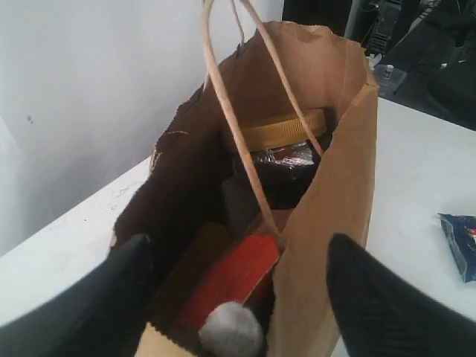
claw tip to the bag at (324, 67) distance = 244 millimetres
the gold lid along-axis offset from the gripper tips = 178 millimetres
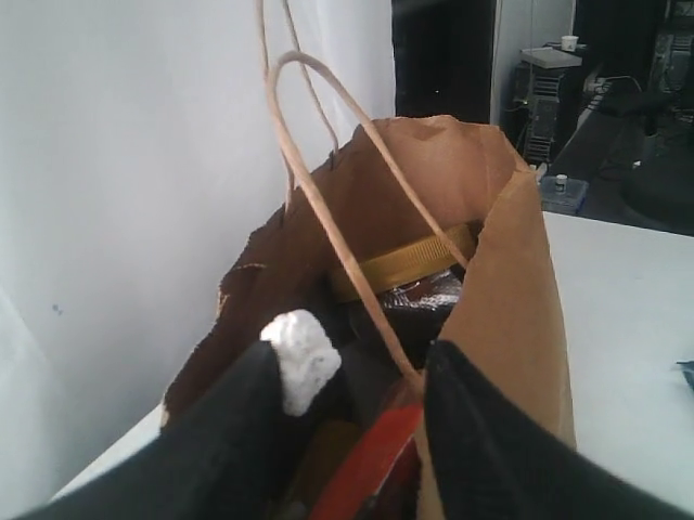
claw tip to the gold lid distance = 183 millimetres
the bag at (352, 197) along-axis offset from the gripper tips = 223 millimetres
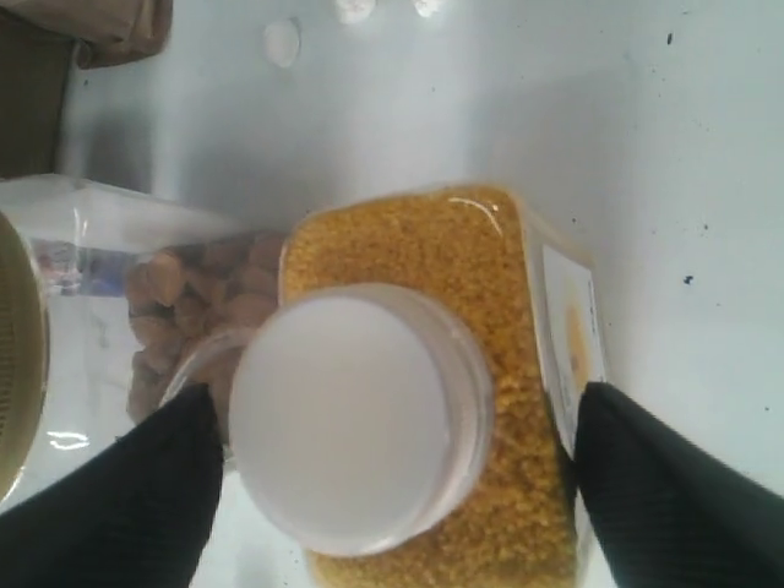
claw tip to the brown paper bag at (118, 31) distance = 310 millimetres
